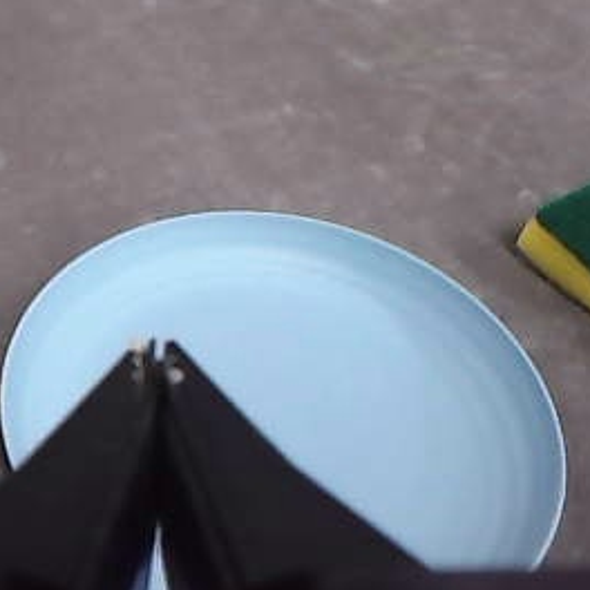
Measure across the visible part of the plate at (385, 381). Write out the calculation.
Physical span ≈ 20.6 cm
Opposite edges: (26, 308), (561, 438)
Span in the image = sqrt((561 - 26)^2 + (438 - 308)^2) = 551 px
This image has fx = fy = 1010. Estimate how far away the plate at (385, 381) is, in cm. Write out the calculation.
Depth = focal length * physical span / span in the image = 1010 * 20.6 / 551 = 37.8 cm
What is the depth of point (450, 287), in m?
0.429
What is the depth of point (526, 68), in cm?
63.3
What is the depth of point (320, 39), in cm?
64.4
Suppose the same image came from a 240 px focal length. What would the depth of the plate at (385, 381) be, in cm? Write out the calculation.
Depth = focal length * physical span / span in the image = 240 * 20.6 / 551 = 9.0 cm
